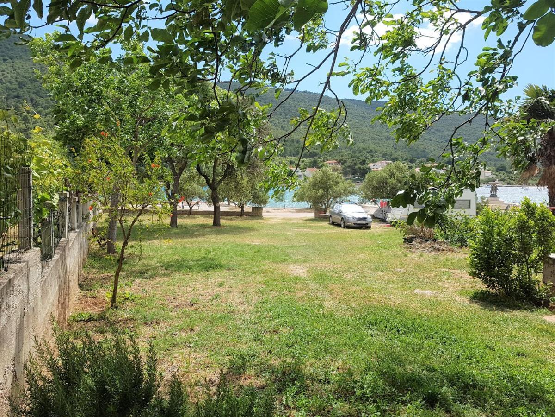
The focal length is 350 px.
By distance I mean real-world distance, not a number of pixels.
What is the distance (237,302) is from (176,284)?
1.92 meters

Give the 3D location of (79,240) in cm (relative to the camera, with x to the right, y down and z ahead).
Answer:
(-420, 67, 734)

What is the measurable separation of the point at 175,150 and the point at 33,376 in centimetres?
895

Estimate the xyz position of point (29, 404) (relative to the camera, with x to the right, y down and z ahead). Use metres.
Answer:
(-1.33, 1.04, 1.84)

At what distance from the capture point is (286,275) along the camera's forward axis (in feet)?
28.1

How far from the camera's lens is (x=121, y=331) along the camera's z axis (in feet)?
15.5

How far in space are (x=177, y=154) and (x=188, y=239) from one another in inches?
208

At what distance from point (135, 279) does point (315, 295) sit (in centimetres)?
413

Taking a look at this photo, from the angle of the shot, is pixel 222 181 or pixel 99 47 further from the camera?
pixel 222 181

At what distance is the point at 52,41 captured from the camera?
934 centimetres

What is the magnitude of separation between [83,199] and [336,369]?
19.9 feet

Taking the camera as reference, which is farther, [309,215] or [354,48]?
[309,215]

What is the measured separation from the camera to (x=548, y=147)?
50.4 ft

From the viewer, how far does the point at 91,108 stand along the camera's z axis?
9.16 meters

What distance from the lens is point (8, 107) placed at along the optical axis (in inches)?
119

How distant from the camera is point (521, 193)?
3347cm

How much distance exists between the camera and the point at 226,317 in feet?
17.9

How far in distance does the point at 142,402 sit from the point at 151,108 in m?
9.34

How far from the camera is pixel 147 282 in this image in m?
7.67

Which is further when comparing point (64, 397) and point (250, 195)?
point (250, 195)

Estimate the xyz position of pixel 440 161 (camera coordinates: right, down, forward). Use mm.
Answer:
(1817, -528, 3848)

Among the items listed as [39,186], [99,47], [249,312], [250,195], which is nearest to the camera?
[99,47]

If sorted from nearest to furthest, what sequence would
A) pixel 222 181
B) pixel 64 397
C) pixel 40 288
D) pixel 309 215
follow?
pixel 64 397 < pixel 40 288 < pixel 222 181 < pixel 309 215
